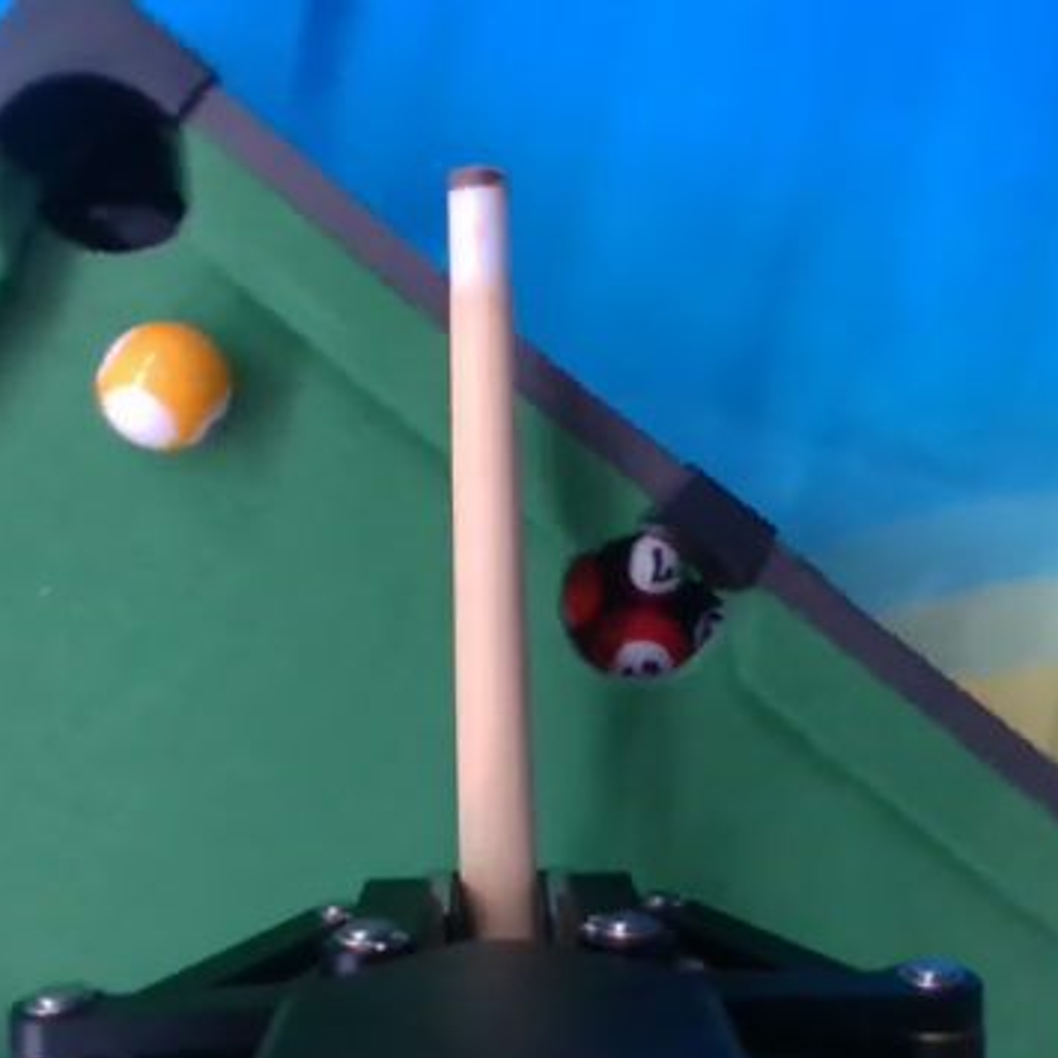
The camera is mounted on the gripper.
Quick check: is the ball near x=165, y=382 too wide for fingers that open to 1 cm? Yes
The cue is fixed in place; which horizontal direction should the ball be shifted to reach it? right
